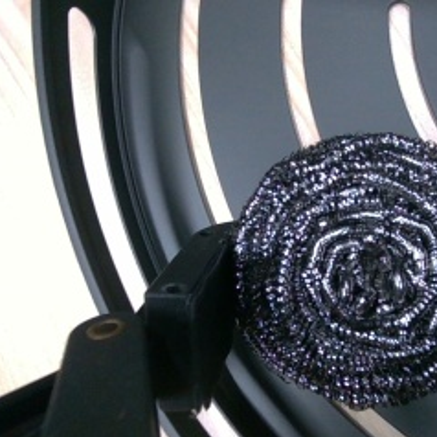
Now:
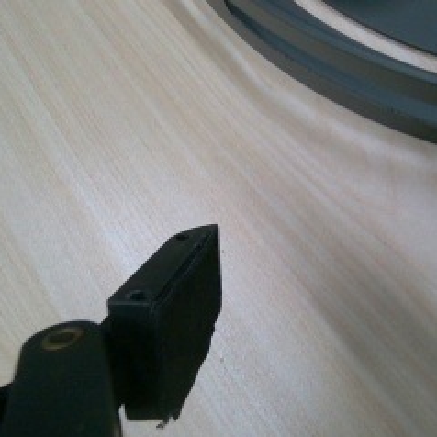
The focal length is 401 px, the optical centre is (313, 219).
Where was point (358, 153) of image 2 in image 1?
out of view
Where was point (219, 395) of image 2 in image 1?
out of view
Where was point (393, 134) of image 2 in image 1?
out of view
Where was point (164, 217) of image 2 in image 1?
out of view
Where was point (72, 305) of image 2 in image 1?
out of view
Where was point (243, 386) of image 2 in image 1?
out of view
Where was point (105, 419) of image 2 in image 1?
on the gripper
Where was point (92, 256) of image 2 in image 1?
out of view
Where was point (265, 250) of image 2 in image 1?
out of view
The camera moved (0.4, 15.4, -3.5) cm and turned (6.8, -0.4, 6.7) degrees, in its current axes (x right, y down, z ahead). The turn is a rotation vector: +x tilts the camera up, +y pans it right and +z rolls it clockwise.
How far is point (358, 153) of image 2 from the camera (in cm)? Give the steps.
Match in image 1: out of view, so can't triangulate
Depth by eye ≈ 15.5 cm
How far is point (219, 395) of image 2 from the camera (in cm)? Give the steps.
Match in image 1: out of view, so can't triangulate
Depth by eye ≈ 14.5 cm
